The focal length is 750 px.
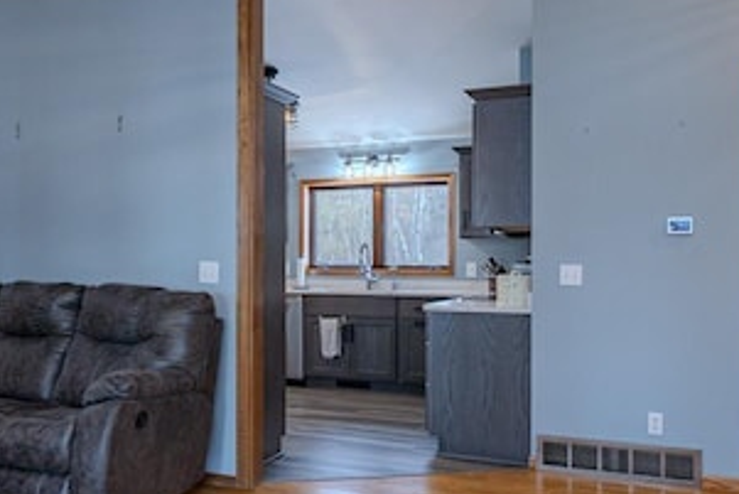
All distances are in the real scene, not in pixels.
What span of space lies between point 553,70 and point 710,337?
158 cm

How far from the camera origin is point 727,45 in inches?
153

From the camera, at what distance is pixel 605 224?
4.06 m

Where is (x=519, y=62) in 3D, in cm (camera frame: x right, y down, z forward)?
(104, -131, 552)

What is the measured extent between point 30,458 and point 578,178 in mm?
2999

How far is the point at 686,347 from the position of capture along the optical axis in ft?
12.8

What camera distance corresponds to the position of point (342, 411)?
5662 millimetres

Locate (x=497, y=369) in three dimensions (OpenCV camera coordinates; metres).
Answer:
(0.69, 0.69, 4.23)

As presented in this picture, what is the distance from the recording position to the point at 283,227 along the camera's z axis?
4.40 m

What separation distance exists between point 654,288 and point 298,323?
3608 mm

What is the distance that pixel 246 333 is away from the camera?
3633mm

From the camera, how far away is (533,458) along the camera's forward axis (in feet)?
13.5

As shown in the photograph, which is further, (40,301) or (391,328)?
(391,328)

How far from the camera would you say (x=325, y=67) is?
5657 mm

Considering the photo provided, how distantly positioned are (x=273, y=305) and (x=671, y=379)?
6.83 ft

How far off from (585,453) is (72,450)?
2.61 meters

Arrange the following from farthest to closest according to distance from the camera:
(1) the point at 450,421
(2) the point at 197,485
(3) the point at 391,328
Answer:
(3) the point at 391,328 → (1) the point at 450,421 → (2) the point at 197,485

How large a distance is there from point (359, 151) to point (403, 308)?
1813mm

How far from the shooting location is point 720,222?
388 cm

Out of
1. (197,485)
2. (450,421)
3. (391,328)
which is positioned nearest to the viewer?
(197,485)

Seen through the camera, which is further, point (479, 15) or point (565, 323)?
point (479, 15)

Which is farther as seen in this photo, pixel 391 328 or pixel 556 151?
pixel 391 328

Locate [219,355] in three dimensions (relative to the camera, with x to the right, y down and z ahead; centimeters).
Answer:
(-76, 54, 366)
